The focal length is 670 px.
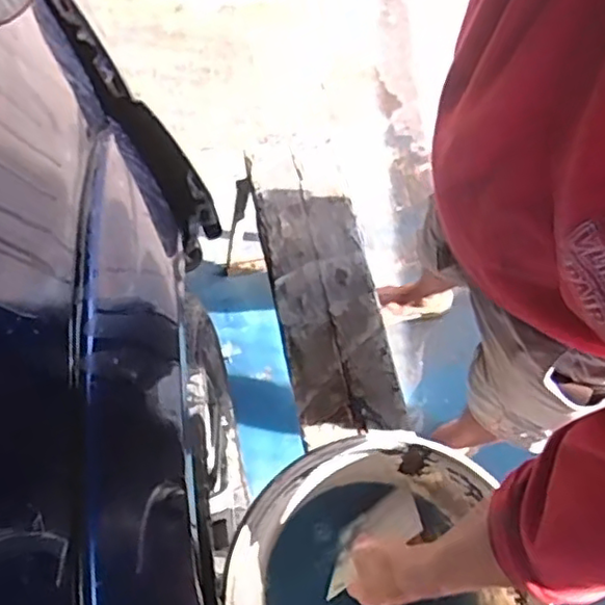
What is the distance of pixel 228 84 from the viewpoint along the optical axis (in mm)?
1861

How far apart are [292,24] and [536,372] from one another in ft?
5.178

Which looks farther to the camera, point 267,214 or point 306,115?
point 306,115

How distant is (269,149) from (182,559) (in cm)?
126.3

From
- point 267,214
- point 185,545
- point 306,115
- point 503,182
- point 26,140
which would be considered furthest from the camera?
point 306,115

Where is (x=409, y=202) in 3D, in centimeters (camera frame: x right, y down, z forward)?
(26.7, -25.0, 168.1)

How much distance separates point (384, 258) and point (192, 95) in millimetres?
692

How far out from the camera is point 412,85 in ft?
6.064

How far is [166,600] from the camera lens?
0.688 meters

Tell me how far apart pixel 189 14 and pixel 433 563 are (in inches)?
73.15

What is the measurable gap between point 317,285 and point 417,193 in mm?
713

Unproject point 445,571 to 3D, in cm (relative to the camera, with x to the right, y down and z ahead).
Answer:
(12.5, 23.5, 57.4)

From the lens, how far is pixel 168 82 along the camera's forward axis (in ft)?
5.889

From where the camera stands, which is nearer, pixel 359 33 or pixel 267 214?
pixel 267 214

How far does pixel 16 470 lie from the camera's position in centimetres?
51.1

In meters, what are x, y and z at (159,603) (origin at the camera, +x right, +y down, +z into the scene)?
(-0.149, 0.313, 0.682)

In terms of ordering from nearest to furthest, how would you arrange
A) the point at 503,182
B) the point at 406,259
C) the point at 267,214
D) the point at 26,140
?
the point at 503,182, the point at 26,140, the point at 267,214, the point at 406,259

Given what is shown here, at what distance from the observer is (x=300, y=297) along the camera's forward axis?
1.067m

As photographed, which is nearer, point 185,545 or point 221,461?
point 185,545

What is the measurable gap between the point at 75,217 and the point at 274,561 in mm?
489

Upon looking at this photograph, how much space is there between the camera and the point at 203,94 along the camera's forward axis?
1832 mm

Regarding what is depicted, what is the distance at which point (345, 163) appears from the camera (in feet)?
5.778

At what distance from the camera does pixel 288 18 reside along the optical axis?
77.00 inches
